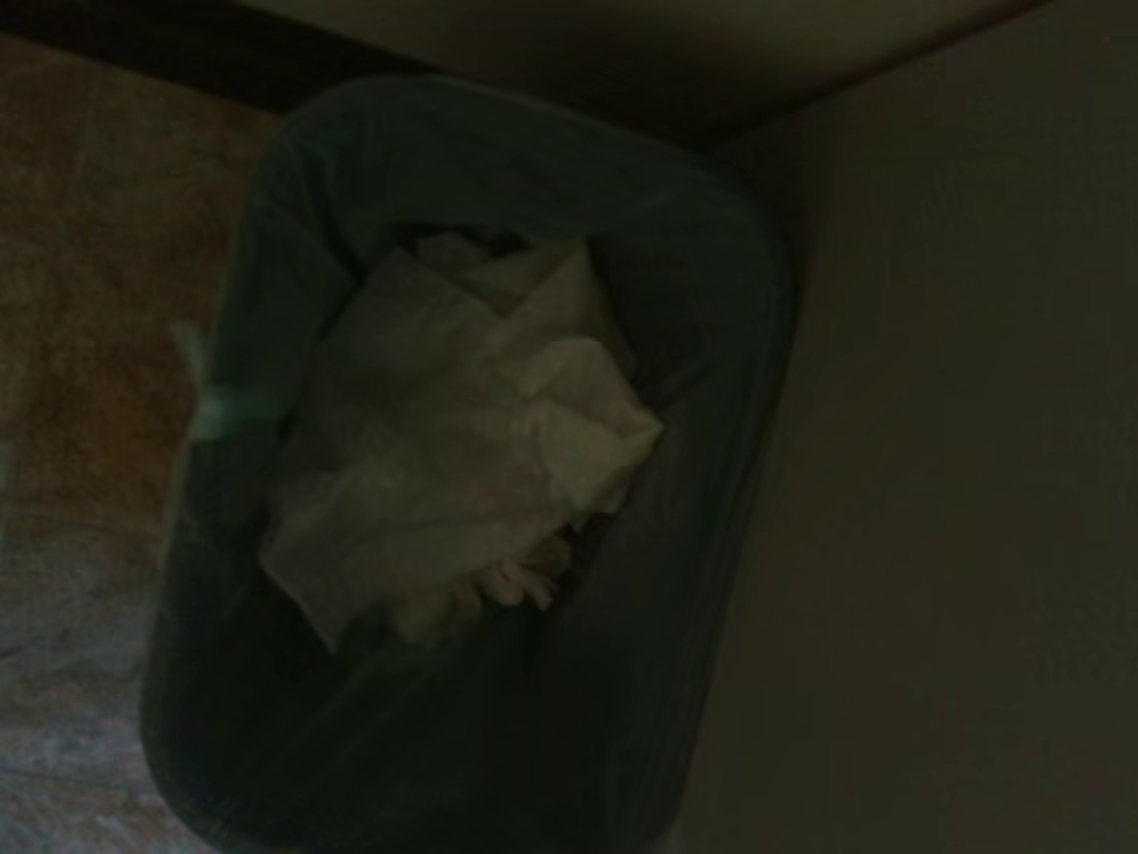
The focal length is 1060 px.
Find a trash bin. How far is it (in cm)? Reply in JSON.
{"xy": [539, 733], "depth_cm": 64.3}
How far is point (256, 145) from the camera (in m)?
0.828
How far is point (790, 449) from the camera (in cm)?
50.6
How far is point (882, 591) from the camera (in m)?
0.419
